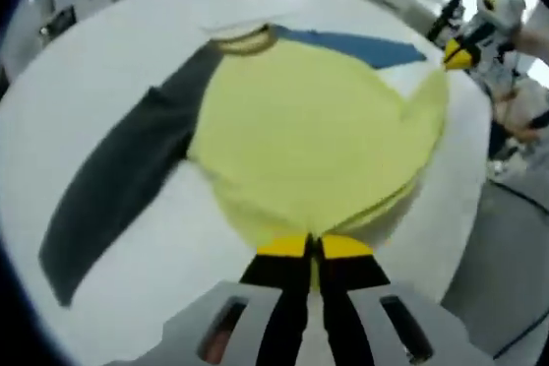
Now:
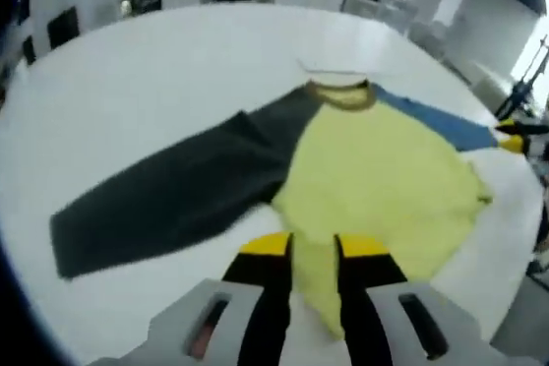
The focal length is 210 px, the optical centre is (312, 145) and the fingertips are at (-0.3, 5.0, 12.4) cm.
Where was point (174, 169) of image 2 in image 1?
[107, 162]
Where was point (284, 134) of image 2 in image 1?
[190, 92]
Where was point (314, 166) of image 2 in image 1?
[219, 113]
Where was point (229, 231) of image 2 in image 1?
[159, 196]
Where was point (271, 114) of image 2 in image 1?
[176, 79]
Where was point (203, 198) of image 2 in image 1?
[133, 174]
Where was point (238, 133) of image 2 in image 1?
[150, 108]
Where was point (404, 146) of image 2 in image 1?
[310, 74]
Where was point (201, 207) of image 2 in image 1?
[133, 183]
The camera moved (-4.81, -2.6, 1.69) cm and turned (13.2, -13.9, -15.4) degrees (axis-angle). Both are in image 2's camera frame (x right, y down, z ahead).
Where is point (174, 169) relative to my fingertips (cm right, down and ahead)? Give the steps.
In image 1: (107, 162)
Lens distortion: too large to triangulate
Estimated depth ≈ 19.1 cm
Right of the camera ≈ -14.9 cm
Down from the camera ≈ 2.7 cm
Offset = (right, down, depth) − fingertips = (-14.9, 2.7, 19.1) − (-0.3, 5.0, 12.4) = (-14.6, -2.3, 6.7) cm
Between the fingers? no
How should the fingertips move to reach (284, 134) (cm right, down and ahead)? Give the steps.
In image 1: (190, 92)
Lens distortion: too large to triangulate
Estimated depth ≈ 26.3 cm
Right of the camera = (x − centre x) × depth / focal length = (284 − 312) × 26.3 / 210 = -3.5 cm
Down from the camera = (y − centre y) × depth / focal length = (134 − 145) × 26.3 / 210 = -1.4 cm
Offset = (right, down, depth) − fingertips = (-3.5, -1.4, 26.3) − (-0.3, 5.0, 12.4) = (-3.2, -6.4, 13.9) cm
Between the fingers? no
